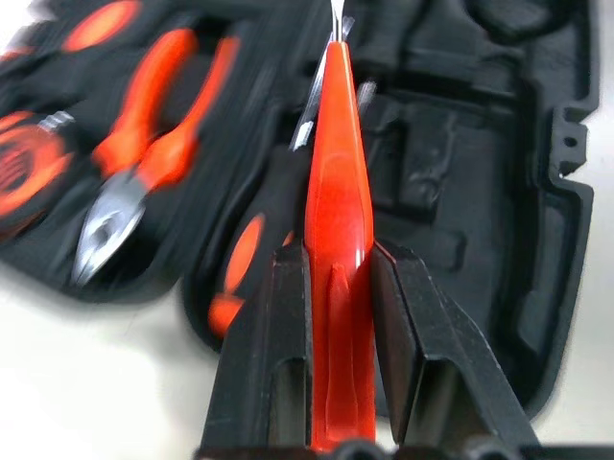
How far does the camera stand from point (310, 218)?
9.4cm

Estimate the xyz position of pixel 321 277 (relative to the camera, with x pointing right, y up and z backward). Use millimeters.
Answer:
(4, -11, -89)

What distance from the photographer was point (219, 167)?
161 millimetres

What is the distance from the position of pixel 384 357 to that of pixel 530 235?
0.345 feet

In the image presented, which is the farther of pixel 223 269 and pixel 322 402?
pixel 223 269

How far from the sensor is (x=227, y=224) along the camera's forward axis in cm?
15.4

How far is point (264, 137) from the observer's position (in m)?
0.168

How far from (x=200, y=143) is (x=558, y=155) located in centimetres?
14.8

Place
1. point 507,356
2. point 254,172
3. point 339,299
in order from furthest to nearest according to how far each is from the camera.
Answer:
point 254,172 → point 507,356 → point 339,299

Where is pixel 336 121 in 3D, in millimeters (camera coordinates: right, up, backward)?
(8, 29, -99)

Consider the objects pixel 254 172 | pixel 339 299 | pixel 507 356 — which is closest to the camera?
pixel 339 299

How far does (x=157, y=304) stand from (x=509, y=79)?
0.618ft

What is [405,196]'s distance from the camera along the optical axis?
0.156 m

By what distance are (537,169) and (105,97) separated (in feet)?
0.645

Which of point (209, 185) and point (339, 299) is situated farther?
point (209, 185)

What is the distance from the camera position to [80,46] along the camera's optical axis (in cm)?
19.3

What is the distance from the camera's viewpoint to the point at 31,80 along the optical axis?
0.189 m

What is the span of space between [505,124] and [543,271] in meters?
0.076

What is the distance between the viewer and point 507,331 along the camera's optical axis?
139 millimetres

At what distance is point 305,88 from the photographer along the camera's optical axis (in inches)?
7.07

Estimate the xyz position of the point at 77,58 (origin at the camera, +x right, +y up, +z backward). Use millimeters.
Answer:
(-115, 88, -191)
